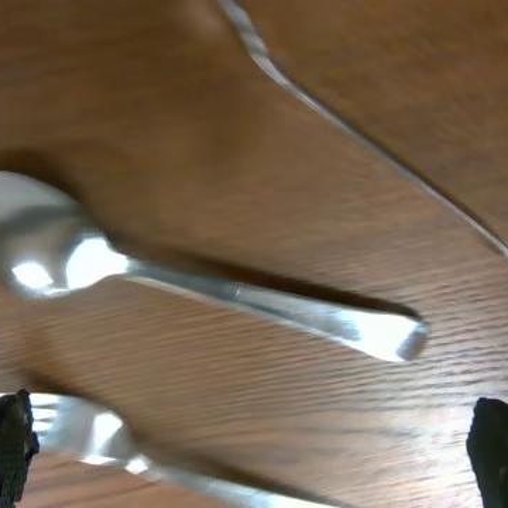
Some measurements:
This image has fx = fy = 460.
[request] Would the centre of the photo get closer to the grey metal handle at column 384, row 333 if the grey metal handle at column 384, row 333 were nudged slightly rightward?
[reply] No.
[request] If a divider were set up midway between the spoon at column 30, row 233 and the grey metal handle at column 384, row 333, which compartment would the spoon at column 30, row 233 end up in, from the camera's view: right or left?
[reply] Left.
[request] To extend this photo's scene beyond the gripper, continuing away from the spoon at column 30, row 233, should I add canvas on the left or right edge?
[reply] Right.
